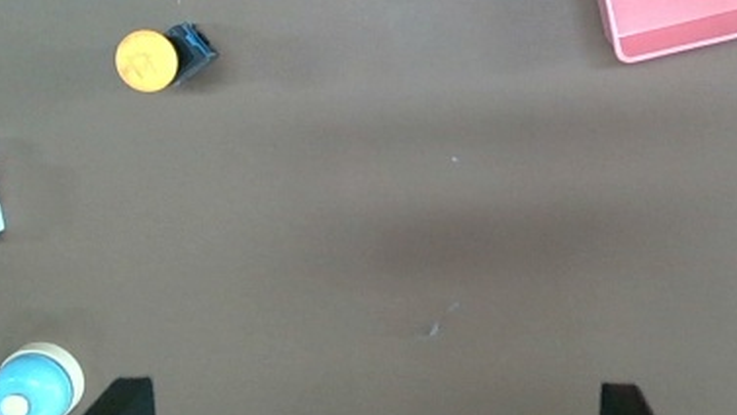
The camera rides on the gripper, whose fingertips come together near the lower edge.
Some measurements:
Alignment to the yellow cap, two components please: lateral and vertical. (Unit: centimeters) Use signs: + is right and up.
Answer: [-16.7, 6.9]
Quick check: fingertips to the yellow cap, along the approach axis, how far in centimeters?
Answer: 32.0
